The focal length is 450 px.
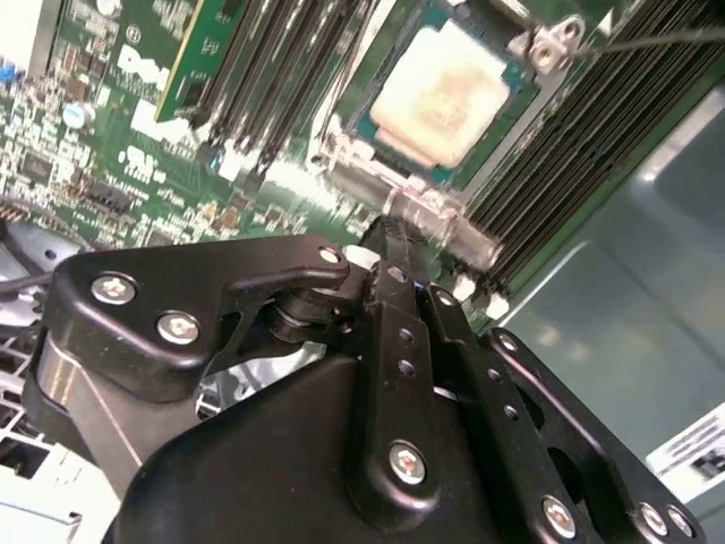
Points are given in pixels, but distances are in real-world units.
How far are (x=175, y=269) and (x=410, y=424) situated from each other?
4.9 centimetres

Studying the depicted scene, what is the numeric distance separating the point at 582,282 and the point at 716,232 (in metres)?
0.05

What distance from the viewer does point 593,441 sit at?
0.311 feet

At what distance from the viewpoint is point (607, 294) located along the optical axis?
17.9 cm

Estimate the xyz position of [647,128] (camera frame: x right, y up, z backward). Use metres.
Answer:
(0.118, 0.058, -0.183)

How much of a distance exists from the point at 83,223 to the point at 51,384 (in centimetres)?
16.4

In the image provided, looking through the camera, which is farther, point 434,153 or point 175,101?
point 434,153

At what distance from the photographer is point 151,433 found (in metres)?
0.06

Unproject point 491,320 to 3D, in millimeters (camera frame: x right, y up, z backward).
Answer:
(68, -26, -236)

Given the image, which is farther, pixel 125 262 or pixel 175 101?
pixel 175 101

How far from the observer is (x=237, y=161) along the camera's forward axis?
174mm

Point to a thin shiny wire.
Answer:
(659, 40)

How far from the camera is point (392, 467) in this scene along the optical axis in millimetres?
60

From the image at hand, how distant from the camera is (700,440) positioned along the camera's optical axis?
126 millimetres

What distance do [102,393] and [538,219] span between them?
0.19 m

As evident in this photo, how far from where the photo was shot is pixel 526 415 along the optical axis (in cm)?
8.7

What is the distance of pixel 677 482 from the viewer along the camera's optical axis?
126 millimetres

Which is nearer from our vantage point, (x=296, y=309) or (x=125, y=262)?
(x=125, y=262)

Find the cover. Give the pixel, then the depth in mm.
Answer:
(425, 205), 196 mm
